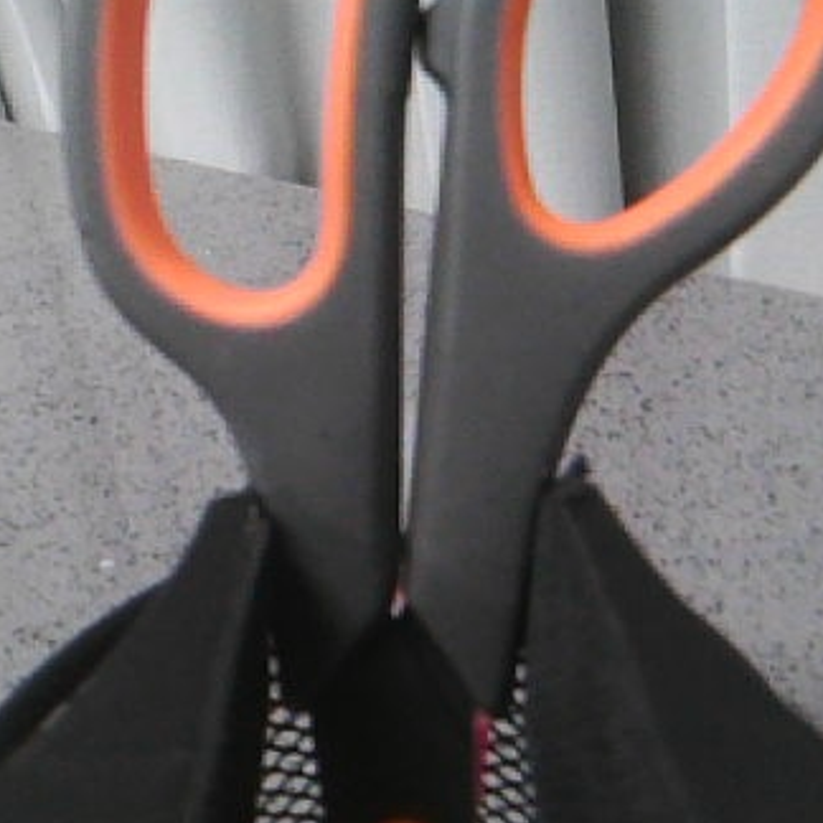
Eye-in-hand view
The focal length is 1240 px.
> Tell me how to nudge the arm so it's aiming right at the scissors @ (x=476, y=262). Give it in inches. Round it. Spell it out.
Zero inches right and one inch up
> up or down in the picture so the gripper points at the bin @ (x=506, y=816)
Down
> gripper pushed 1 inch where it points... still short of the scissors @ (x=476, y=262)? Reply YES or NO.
NO
